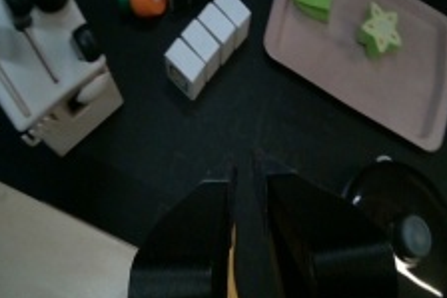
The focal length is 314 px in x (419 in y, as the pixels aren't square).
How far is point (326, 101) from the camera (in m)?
0.340
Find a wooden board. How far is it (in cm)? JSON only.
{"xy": [62, 290], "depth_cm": 17.7}
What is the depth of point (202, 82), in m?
0.322
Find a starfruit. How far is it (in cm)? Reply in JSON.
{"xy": [380, 30], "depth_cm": 33.1}
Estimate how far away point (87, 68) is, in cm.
22.1
